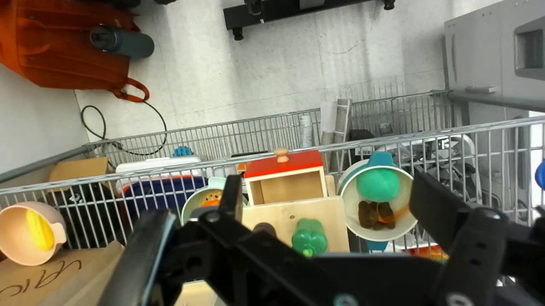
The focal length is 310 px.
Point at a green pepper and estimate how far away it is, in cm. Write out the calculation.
Pixel: (309, 239)
Edge pixels: (292, 242), (324, 232)
Apparent size = sqrt((324 - 292)^2 + (242 - 232)^2) = 34 px
Real size ≈ 4.3 cm
Depth = focal length * real size / apparent size = 310 * 4.3 / 34 = 39.2 cm
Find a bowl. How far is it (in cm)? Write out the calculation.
Pixel: (381, 162)
Edge pixels: (367, 160), (391, 239)
Apparent size = sqrt((391 - 367)^2 + (239 - 160)^2) = 83 px
Real size ≈ 13.6 cm
Depth = focal length * real size / apparent size = 310 * 13.6 / 83 = 50.8 cm
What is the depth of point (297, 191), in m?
0.534
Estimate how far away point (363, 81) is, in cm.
118.5
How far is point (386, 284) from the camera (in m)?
0.084
